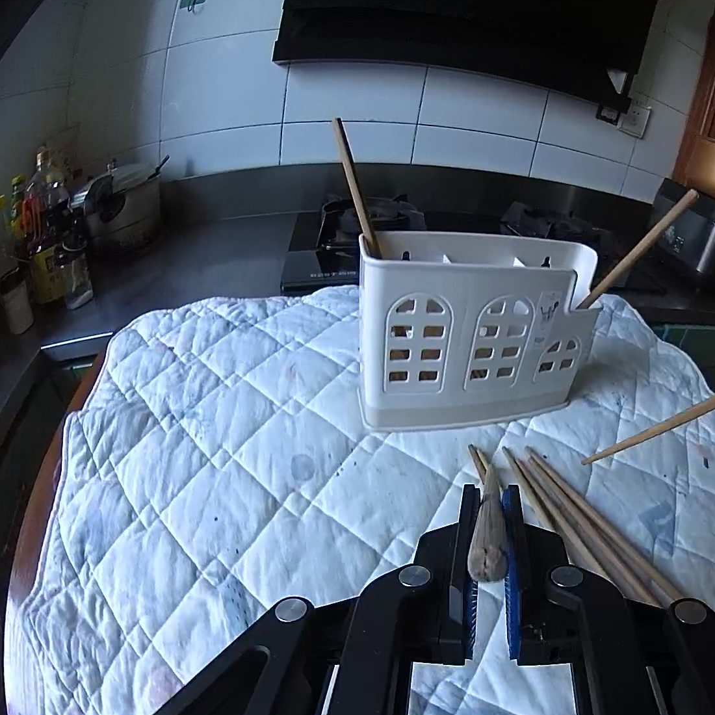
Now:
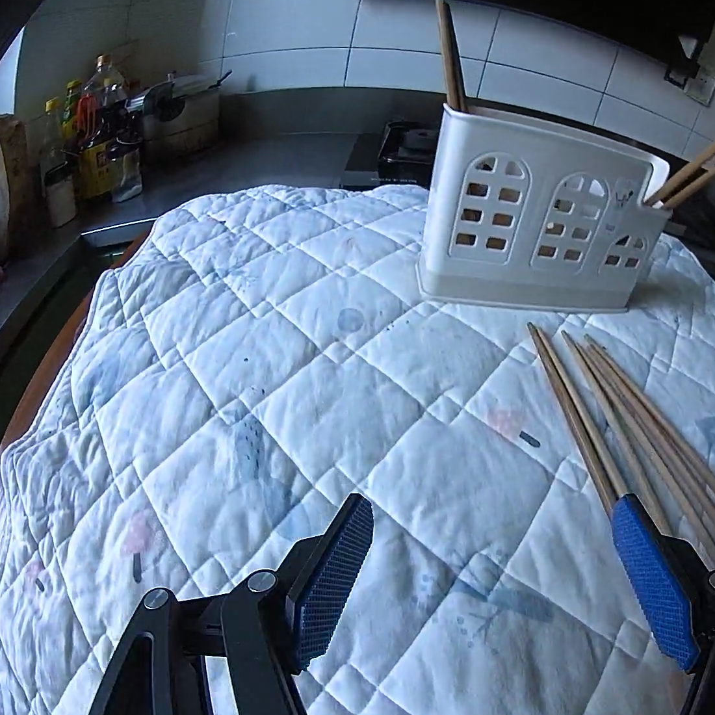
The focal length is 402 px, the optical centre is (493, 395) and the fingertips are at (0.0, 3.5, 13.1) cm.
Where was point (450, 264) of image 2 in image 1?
[387, 399]
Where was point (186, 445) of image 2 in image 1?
[181, 607]
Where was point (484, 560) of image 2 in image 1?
[449, 686]
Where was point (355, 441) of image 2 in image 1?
[324, 596]
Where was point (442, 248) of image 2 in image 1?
[377, 387]
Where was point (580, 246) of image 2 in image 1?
[511, 363]
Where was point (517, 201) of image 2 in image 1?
[441, 336]
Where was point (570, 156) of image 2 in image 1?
[489, 284]
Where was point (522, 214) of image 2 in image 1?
[449, 347]
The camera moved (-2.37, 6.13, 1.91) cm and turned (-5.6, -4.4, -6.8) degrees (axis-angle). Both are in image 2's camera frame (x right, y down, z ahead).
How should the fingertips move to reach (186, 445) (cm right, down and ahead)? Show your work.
In image 1: (181, 607)
Lens distortion: too large to triangulate
Depth by eye ~ 16.6 cm
Right of the camera ~ -16.3 cm
Down from the camera ~ 2.7 cm
Offset = (right, down, depth) - fingertips = (-16.3, 2.7, 16.6) - (0.0, 3.5, 13.1) = (-16.3, -0.8, 3.5) cm
Between the fingers? no
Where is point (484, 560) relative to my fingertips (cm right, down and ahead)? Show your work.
In image 1: (449, 686)
Lens distortion: too large to triangulate
Depth by eye ~ 16.9 cm
Right of the camera ~ -0.4 cm
Down from the camera ~ 7.4 cm
Offset = (right, down, depth) - fingertips = (-0.4, 7.4, 16.9) - (0.0, 3.5, 13.1) = (-0.4, 3.9, 3.8) cm
Between the fingers? no
